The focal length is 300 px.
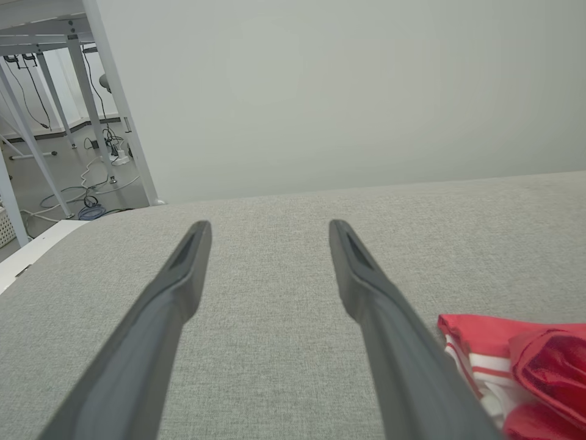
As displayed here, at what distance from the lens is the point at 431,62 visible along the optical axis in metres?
0.58

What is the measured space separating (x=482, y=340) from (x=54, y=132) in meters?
3.15

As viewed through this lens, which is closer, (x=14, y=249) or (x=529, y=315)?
(x=529, y=315)

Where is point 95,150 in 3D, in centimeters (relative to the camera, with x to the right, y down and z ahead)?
(-154.5, -54.5, 213.1)

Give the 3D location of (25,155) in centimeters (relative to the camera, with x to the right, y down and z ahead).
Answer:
(-218.1, -52.7, 212.7)

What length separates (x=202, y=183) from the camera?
722mm

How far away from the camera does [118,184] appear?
154.1 centimetres

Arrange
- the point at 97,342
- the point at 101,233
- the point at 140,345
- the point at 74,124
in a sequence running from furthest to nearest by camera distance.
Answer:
the point at 74,124, the point at 101,233, the point at 97,342, the point at 140,345

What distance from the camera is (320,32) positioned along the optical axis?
0.55 m

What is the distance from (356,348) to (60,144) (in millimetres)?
3047

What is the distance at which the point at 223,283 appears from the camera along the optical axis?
296mm

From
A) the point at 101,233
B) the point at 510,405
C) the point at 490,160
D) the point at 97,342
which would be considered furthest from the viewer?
the point at 490,160

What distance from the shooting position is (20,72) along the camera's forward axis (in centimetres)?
185.6

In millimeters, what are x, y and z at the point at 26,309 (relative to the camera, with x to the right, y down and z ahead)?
(-292, 100, 289)

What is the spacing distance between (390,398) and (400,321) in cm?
1.6

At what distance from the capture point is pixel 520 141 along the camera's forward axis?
67.4 centimetres

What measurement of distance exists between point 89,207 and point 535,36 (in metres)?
1.61

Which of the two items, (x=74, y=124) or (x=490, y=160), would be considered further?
(x=74, y=124)

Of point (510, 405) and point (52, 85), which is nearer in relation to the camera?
point (510, 405)

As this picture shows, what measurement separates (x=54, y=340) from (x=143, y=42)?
1.838ft

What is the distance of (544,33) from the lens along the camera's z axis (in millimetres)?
561

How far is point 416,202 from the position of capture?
0.41 metres

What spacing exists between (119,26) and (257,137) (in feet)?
1.16
